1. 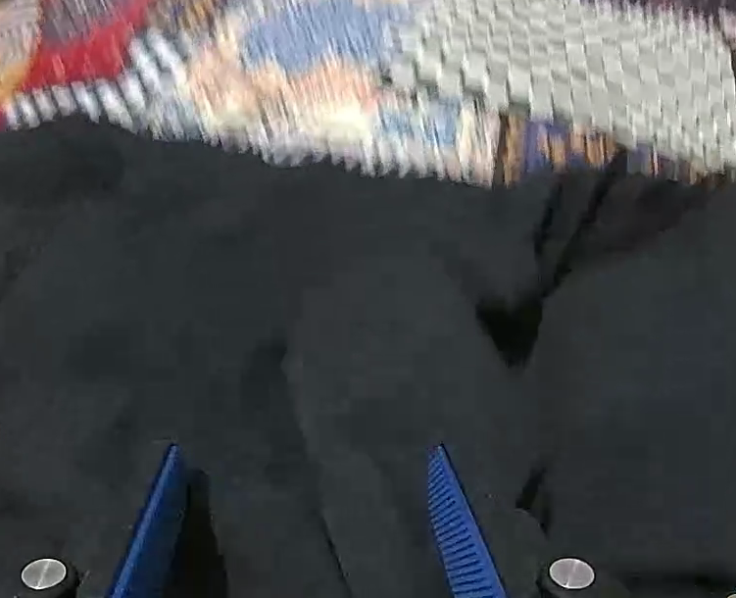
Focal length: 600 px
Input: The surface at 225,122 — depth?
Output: Depth: 14.6 inches.
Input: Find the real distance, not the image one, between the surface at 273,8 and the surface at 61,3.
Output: Best guess: 10.6 inches.
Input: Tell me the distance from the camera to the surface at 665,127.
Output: Somewhere near 14.7 inches.
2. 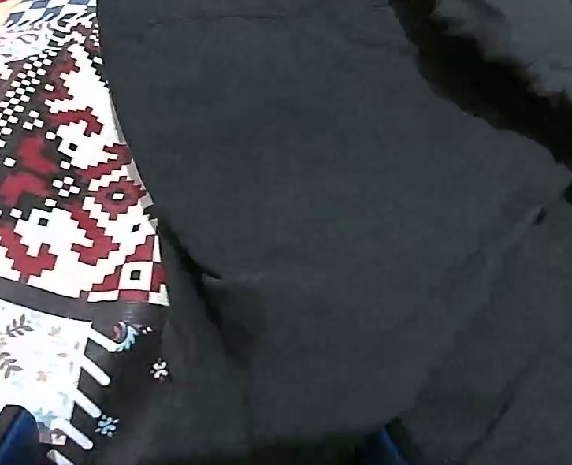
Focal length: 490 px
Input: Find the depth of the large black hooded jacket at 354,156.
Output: 6.1 inches or so.
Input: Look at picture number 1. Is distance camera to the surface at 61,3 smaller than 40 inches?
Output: yes
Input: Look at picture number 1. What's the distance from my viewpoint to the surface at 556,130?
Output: That's 13.9 inches.
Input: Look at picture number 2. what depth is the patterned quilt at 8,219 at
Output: I'd estimate 5.5 inches.
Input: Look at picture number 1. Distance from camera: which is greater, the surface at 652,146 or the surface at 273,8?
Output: The surface at 273,8, it's more distant.
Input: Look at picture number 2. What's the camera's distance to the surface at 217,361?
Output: Estimated at 4.8 inches.
